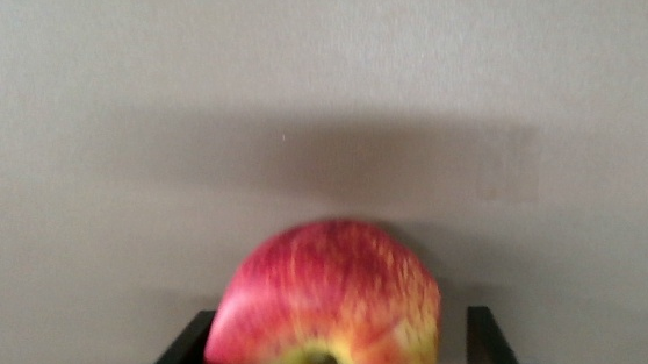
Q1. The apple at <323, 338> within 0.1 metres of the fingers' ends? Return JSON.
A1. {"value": true}

